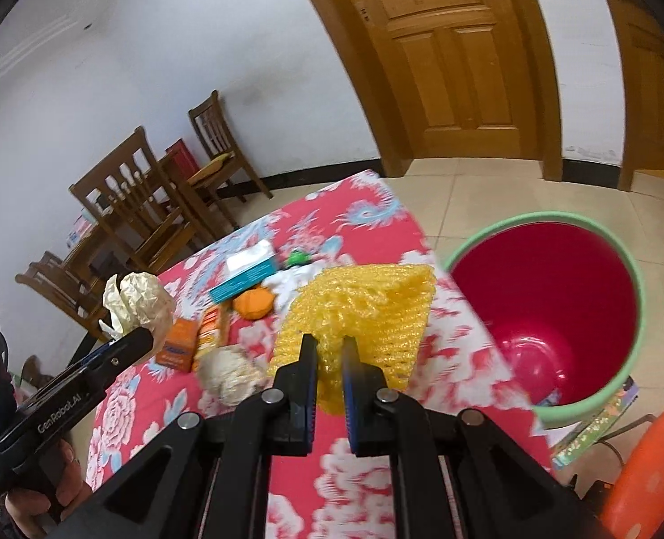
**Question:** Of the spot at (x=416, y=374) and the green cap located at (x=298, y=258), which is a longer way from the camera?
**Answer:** The green cap located at (x=298, y=258)

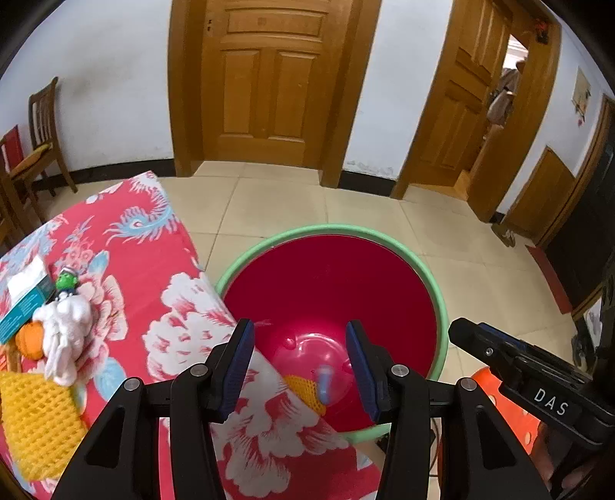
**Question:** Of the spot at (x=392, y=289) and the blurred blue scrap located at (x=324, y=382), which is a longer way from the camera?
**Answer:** The blurred blue scrap located at (x=324, y=382)

